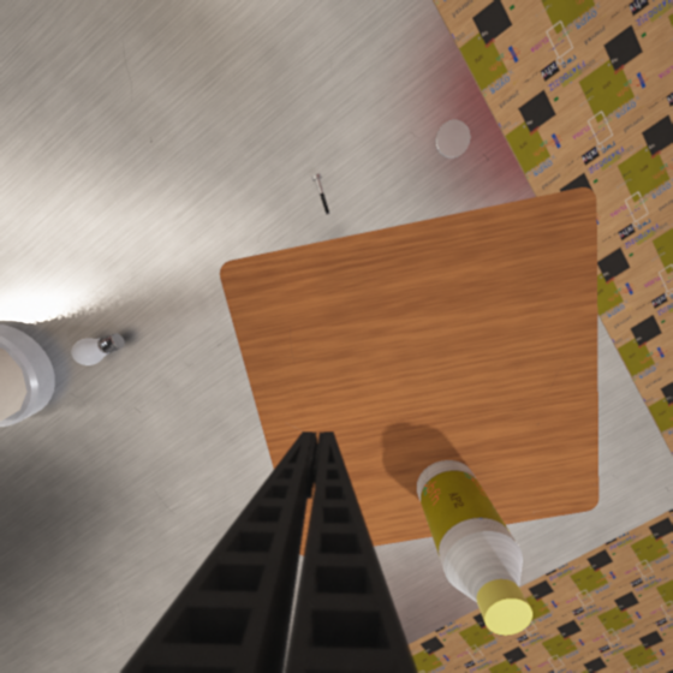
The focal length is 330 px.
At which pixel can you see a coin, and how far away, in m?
(452, 138), 0.252 m

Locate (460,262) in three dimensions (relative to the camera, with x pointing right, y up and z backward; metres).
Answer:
(0.104, 0.062, -0.276)

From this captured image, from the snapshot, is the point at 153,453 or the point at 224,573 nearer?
the point at 224,573

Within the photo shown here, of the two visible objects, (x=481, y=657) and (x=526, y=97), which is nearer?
(x=526, y=97)

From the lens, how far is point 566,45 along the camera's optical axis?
3.077 feet

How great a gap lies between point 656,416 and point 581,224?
1421 mm

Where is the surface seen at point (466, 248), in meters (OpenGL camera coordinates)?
(0.108, 0.073, -0.273)

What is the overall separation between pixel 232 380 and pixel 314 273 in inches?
4.82

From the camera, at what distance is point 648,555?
1373 millimetres

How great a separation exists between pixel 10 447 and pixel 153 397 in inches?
6.03

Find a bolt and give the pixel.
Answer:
[321, 191]

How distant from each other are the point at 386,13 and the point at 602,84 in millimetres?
1153

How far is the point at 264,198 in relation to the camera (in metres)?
0.264

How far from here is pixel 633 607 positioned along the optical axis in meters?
1.441

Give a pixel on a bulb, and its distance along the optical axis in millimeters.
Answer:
(96, 349), 274 millimeters

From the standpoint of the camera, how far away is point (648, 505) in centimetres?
33.5

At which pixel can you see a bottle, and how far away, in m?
[475,545], 0.235 m

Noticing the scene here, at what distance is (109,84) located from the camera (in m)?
0.244

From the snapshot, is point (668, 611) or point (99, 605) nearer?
point (99, 605)

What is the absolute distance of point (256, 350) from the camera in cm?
29.3

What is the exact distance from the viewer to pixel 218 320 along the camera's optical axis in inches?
11.32
